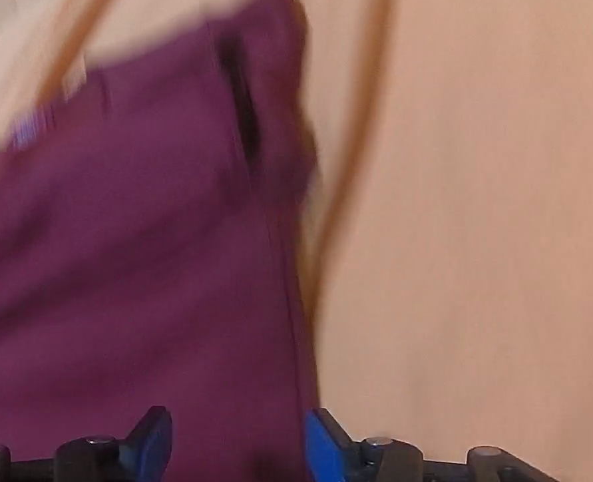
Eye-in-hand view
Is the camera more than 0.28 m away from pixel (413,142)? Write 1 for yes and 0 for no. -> 0
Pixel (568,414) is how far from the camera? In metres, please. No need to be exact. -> Roughly 0.15 m from the viewpoint.
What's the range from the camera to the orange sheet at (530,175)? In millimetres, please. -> It's 184 mm away.
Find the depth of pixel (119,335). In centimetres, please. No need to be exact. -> Looks like 25 cm.
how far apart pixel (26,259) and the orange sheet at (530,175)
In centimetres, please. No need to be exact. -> Roughly 31 cm.
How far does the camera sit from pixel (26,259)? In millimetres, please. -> It's roughly 312 mm from the lens.
